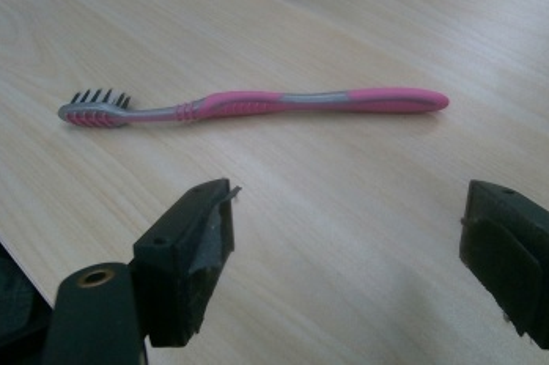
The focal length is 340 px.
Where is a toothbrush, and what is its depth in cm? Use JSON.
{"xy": [258, 106], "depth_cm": 16.7}
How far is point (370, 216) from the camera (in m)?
0.14
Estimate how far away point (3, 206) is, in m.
0.15
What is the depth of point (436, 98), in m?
0.17
